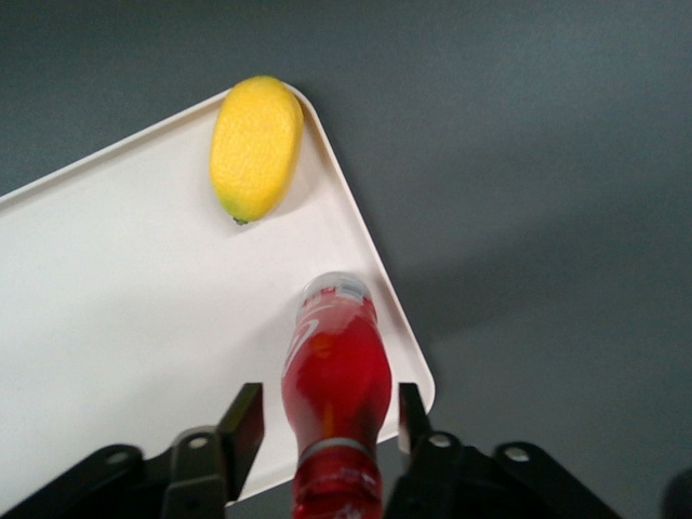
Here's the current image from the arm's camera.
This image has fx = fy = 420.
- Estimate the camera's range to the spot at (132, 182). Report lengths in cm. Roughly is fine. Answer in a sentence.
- The distance from the camera to the spot at (132, 182) comes out to 27 cm.
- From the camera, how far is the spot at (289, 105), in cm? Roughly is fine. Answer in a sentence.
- The spot at (289, 105) has a depth from the camera of 23 cm.
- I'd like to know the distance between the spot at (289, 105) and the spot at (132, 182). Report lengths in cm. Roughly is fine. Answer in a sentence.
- The direct distance between the spot at (289, 105) and the spot at (132, 182) works out to 12 cm.
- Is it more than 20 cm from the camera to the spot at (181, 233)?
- yes
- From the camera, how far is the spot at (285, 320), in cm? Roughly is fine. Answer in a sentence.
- The picture puts the spot at (285, 320) at a depth of 29 cm.
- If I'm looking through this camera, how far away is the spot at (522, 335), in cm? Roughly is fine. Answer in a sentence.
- From where the picture was taken, the spot at (522, 335) is about 31 cm away.
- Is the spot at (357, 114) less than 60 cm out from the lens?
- yes
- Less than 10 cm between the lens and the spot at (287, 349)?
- no
